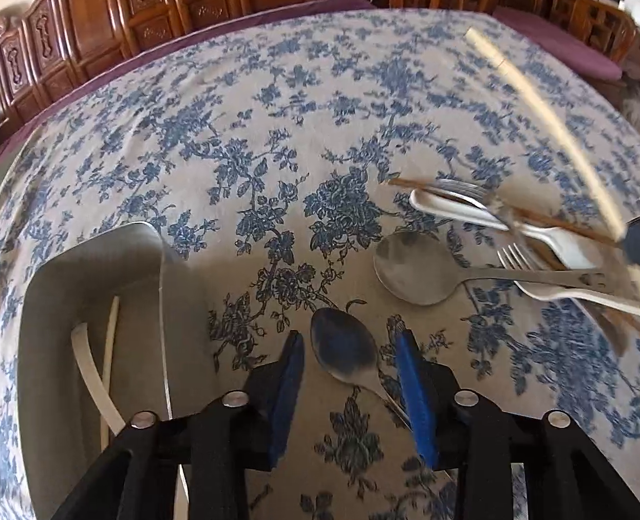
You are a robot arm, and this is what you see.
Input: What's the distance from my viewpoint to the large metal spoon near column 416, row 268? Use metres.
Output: Approximately 0.174 m.
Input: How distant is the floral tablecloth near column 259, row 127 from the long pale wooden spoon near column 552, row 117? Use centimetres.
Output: About 22.7 cm.
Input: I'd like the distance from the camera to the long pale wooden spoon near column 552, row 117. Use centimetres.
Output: The camera is 10.1 cm from the long pale wooden spoon near column 552, row 117.
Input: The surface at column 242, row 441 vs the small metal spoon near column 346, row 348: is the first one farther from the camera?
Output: No.
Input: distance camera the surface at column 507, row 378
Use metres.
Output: 0.137 m.
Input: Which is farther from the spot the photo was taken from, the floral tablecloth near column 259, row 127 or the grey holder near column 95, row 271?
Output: Farther: the floral tablecloth
